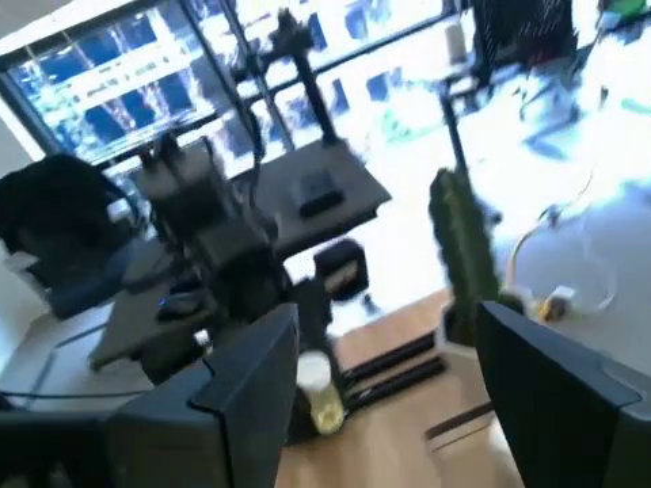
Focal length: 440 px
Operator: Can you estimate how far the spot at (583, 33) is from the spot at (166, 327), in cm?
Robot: about 227.7 cm
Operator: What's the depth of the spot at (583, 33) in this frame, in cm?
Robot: about 205.5 cm
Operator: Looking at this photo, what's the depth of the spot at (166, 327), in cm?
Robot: about 102.5 cm
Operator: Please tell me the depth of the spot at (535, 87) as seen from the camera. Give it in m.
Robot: about 3.462 m
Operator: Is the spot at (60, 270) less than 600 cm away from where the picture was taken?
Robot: yes
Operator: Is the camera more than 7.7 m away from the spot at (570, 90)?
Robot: no
